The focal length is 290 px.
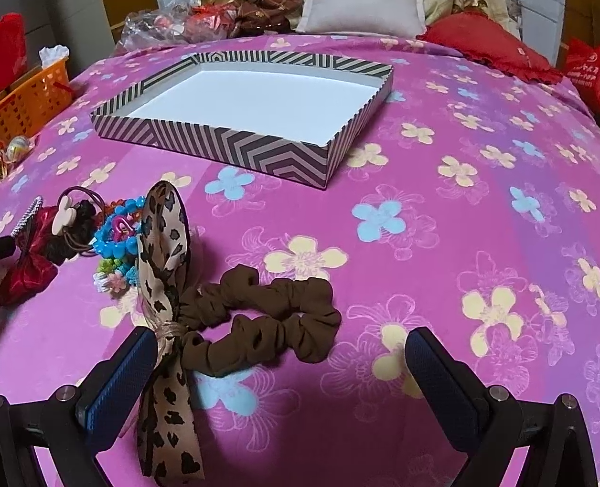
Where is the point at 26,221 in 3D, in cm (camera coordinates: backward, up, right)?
(-18.2, 2.1, -24.8)

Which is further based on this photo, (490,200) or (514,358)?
(490,200)

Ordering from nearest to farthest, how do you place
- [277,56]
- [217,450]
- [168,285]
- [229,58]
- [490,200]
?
[217,450] < [168,285] < [490,200] < [277,56] < [229,58]

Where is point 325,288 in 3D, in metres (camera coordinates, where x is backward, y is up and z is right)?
(-0.142, -0.022, 0.012)

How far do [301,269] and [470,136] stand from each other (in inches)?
9.69

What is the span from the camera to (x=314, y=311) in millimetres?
135

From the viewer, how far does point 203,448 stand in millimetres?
105

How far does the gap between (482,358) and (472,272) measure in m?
0.055

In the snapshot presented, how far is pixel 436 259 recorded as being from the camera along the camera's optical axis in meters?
0.168

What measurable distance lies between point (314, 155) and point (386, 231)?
0.223 feet

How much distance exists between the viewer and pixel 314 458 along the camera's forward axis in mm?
103

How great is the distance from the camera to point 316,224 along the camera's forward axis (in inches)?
7.48

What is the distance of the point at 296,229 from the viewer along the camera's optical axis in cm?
18.7

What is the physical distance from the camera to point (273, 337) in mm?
122

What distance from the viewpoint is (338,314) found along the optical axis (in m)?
0.137

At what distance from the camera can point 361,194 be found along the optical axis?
0.208 meters

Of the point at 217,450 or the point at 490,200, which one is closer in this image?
the point at 217,450

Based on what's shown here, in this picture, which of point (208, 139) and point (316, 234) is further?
point (208, 139)

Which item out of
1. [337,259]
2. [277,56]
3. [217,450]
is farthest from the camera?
[277,56]

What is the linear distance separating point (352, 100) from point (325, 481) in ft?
1.127

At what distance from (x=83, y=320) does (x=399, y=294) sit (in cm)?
19.4

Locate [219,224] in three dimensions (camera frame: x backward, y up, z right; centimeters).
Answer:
(-19.4, 1.3, -5.4)

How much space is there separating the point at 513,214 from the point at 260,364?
21.5 cm
